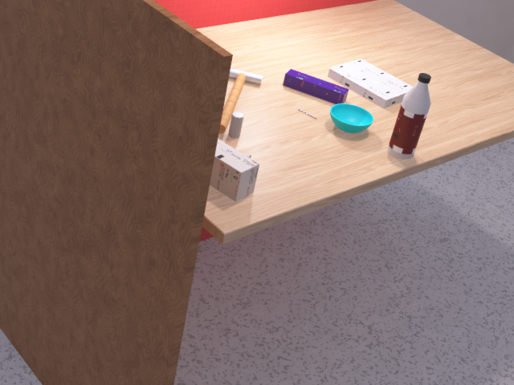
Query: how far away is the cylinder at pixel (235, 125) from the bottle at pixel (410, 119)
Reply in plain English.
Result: Straight-line distance, the bottle at pixel (410, 119) to the cylinder at pixel (235, 125): 0.4 metres.
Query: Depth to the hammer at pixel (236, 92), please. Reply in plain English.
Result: The distance from the camera to the hammer at pixel (236, 92) is 2.2 metres.
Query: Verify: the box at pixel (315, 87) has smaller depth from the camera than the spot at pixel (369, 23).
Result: yep
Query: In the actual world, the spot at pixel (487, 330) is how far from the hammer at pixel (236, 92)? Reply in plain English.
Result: The estimated distance from the hammer at pixel (236, 92) to the spot at pixel (487, 330) is 1.4 metres.
